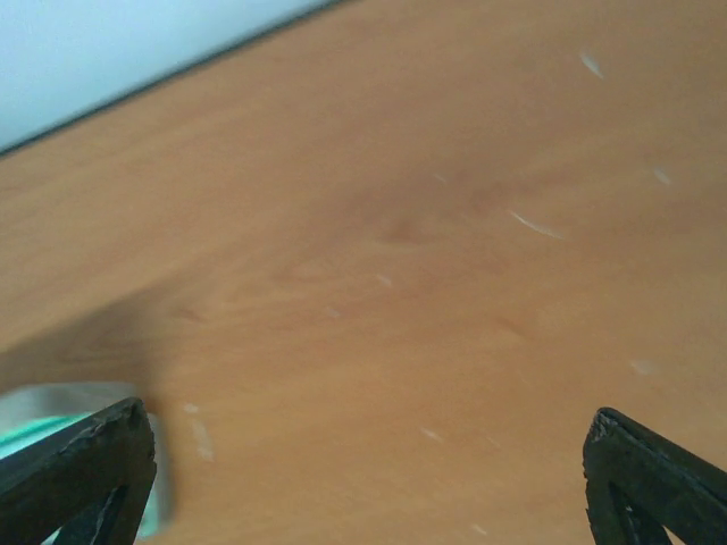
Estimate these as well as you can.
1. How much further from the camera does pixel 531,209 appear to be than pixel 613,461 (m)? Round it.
0.16 meters
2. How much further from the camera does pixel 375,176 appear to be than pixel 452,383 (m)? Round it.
0.05 meters
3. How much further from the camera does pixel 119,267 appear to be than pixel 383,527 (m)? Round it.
0.10 meters
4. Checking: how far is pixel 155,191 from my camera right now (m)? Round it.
0.33 meters
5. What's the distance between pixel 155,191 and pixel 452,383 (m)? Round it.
0.25 meters
